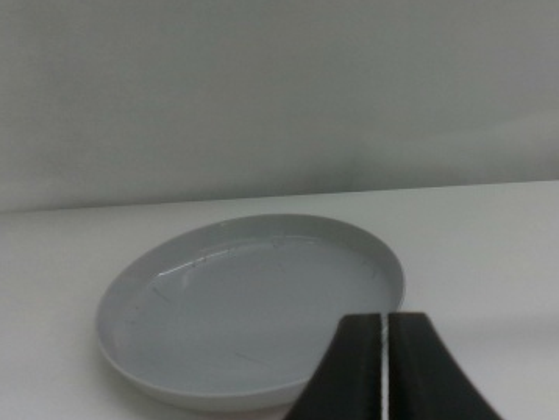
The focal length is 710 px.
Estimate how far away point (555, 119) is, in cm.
61.5
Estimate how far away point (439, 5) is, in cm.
55.7
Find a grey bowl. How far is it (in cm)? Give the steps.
Pixel: (220, 311)
Edges: (98, 338), (403, 287)
Apparent size = sqrt((403 - 98)^2 + (338 - 287)^2) = 309 px
True size ≈ 18.2 cm
Distance = focal length * true size / apparent size = 710 * 18.2 / 309 = 41.8 cm
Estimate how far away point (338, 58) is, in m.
0.568
